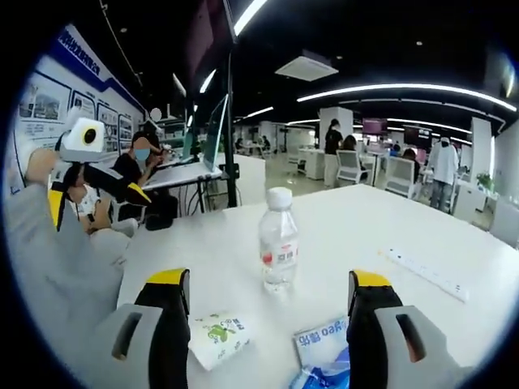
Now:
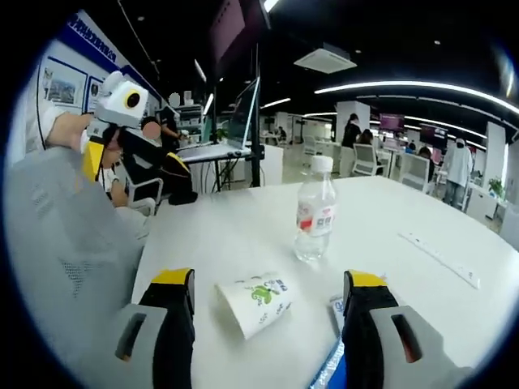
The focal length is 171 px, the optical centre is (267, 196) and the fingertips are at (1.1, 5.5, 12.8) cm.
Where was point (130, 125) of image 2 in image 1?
[91, 160]
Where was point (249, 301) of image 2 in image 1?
[206, 339]
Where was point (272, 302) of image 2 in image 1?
[228, 340]
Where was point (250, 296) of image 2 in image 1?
[206, 335]
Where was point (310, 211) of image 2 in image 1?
[269, 248]
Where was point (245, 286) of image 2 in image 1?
[203, 325]
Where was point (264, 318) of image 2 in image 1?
[222, 353]
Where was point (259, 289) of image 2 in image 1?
[216, 329]
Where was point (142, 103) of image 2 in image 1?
[99, 137]
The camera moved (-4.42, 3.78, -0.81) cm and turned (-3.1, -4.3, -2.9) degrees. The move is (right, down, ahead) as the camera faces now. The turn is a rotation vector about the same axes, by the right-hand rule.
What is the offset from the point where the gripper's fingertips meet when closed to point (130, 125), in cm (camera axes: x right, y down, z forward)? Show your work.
Match in image 1: (91, 160)
Lens distortion: too large to triangulate
Depth ~ 16.7 cm
Right of the camera ~ -19.4 cm
Down from the camera ~ -10.2 cm
Offset = (right, down, depth) - fingertips = (-19.4, -10.2, 16.7) - (1.1, 5.5, 12.8) = (-20.5, -15.7, 3.9) cm
Between the fingers? no
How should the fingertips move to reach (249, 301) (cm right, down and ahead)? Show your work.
Match in image 1: (206, 339)
Lens distortion: too large to triangulate
Depth ~ 14.3 cm
Right of the camera ~ -1.8 cm
Down from the camera ~ 10.2 cm
Offset = (right, down, depth) - fingertips = (-1.8, 10.2, 14.3) - (1.1, 5.5, 12.8) = (-2.9, 4.7, 1.5) cm
Between the fingers? no
